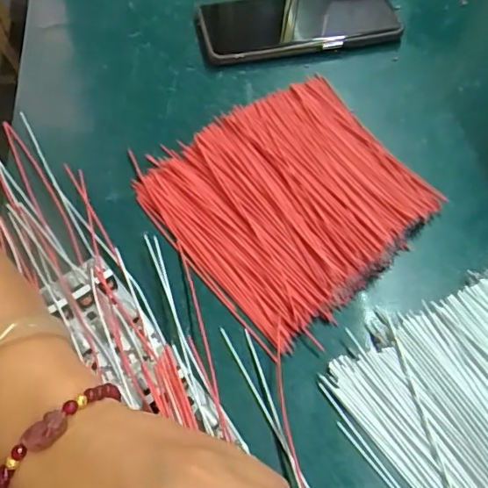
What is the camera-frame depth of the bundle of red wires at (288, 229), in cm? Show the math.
Edges: (205, 125), (364, 286)
True span across the view ≈ 14.7 cm
Span in pixels = sqrt((364 - 205)^2 + (286 - 125)^2) = 226 px
Focal length ≈ 520 px
Distance = focal length * true span / span in pixels = 520 * 14.7 / 226 = 33.8 cm
